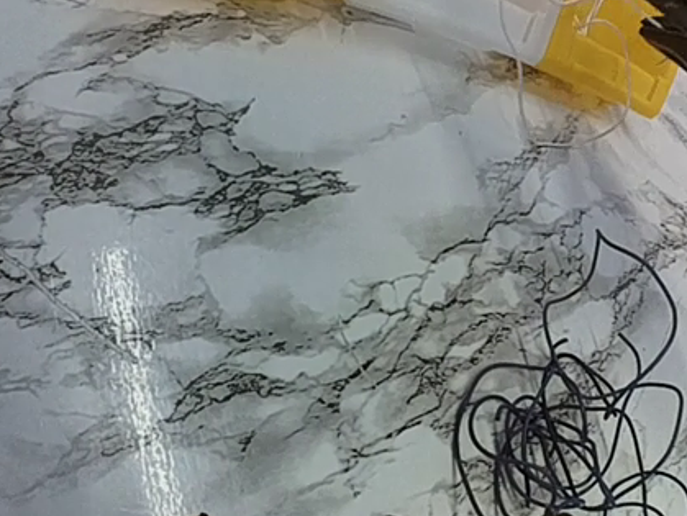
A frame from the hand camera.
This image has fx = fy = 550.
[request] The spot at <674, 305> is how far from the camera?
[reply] ~31.1 centimeters
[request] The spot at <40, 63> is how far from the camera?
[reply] ~19.2 centimeters
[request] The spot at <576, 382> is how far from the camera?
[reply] ~24.9 centimeters
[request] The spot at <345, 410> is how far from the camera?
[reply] ~19.6 centimeters
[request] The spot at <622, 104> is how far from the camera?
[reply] ~32.9 centimeters
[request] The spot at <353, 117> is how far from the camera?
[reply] ~24.9 centimeters
